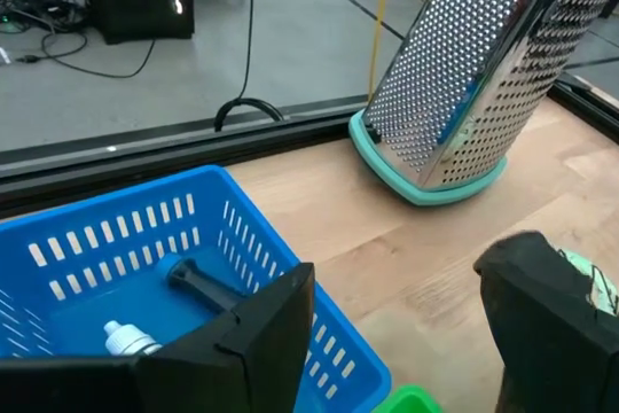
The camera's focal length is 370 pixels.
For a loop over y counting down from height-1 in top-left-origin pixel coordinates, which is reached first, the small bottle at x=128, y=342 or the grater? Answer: The small bottle.
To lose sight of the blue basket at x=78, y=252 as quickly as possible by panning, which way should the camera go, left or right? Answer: Right.
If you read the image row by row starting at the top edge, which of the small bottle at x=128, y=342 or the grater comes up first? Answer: The grater.
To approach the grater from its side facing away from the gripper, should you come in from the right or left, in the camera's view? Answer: Right.
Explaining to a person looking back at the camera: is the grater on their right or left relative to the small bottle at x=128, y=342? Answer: Left.
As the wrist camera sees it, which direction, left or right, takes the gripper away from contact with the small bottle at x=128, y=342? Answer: Right.
